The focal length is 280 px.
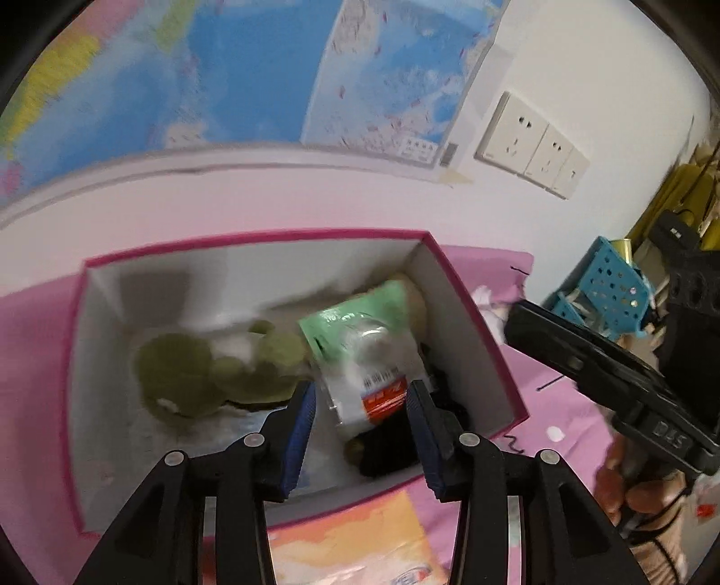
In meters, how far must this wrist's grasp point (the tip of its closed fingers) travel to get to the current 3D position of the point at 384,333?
0.087

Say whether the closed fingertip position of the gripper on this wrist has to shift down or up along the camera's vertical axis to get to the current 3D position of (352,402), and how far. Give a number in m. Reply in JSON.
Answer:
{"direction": "down", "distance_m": 0.024}

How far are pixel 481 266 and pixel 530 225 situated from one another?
4.77 inches

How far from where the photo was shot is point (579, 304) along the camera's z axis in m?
0.616

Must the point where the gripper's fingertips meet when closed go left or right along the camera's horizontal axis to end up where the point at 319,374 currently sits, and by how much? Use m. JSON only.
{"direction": "left", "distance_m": 0.030}

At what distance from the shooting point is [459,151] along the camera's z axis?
0.230 meters

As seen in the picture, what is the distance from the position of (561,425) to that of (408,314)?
0.878 feet

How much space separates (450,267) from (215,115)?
214 mm

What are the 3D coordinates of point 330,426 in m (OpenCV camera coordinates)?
(-0.023, 0.084, 0.199)

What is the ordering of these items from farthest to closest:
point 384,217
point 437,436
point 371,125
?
point 384,217 → point 371,125 → point 437,436

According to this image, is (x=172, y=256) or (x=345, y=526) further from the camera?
(x=172, y=256)

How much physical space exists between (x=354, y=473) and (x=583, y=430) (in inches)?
13.29

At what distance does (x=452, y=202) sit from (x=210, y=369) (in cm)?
28.9

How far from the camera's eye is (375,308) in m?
0.226

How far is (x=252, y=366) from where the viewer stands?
0.525 feet

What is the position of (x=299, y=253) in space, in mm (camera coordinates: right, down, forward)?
(-47, -47, 201)

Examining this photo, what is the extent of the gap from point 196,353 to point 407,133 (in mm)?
238

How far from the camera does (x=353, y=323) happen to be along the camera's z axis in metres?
0.213

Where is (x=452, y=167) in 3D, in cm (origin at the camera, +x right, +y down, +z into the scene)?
(9.3, -15.2, 24.5)

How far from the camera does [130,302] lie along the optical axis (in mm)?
167

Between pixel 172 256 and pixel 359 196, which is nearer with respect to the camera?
pixel 172 256

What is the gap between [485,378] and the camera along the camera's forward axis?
190 millimetres

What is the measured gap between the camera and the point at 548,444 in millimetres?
252

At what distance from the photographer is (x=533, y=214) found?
0.350 m

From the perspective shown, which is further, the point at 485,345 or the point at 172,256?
the point at 485,345

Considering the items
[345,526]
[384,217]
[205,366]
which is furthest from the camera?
[384,217]

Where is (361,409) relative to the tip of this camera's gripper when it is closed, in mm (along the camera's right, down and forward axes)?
(0, 29, 51)
